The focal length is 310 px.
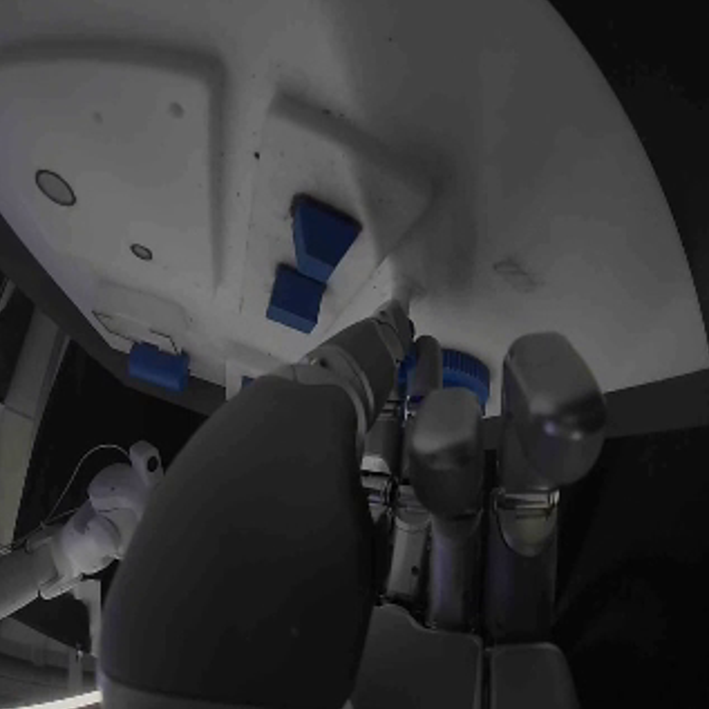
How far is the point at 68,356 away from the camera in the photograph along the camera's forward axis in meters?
0.929

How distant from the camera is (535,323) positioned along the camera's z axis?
13.0cm

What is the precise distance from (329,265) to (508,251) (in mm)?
65

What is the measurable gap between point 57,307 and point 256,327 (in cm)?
27.9

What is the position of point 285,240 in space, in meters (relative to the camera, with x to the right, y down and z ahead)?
(-0.026, -0.036, 0.113)

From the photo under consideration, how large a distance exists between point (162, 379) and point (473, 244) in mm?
280

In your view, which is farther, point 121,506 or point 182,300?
point 121,506

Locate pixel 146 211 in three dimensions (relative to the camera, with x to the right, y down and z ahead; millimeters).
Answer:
(-84, -52, 105)

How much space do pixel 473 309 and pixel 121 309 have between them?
0.723 feet

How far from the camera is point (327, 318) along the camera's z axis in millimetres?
158

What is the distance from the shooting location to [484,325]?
0.472 feet

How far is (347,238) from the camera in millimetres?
98

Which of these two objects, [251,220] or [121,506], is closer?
[251,220]

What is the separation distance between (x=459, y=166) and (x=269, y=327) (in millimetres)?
147

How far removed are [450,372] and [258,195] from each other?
0.123m

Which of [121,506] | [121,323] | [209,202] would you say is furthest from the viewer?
[121,506]

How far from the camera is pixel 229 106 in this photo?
0.078 meters

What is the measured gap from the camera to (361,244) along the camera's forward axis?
109 mm

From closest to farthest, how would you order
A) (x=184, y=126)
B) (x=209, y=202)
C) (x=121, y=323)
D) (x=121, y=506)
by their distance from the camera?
(x=184, y=126), (x=209, y=202), (x=121, y=323), (x=121, y=506)

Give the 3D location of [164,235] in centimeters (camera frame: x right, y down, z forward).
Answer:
(-8.4, -4.7, 11.8)

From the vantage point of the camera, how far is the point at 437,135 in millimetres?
78

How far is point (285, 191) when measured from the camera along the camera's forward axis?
94 millimetres

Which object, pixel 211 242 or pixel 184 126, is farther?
pixel 211 242
